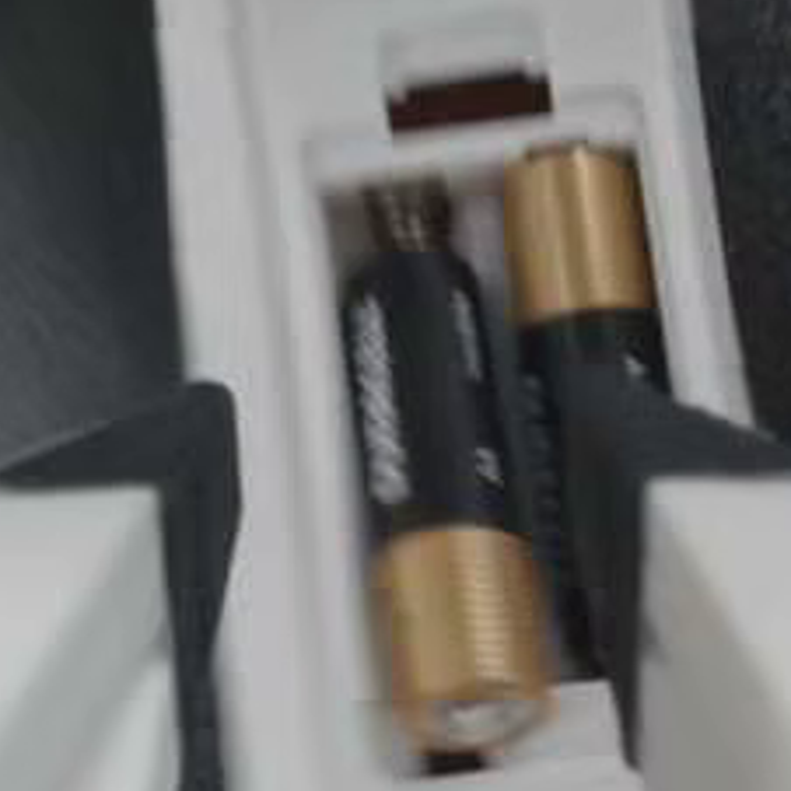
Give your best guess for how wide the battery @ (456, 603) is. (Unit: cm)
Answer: 1.4
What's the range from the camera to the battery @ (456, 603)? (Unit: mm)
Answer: 200
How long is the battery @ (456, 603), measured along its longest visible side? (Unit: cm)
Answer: 5.5
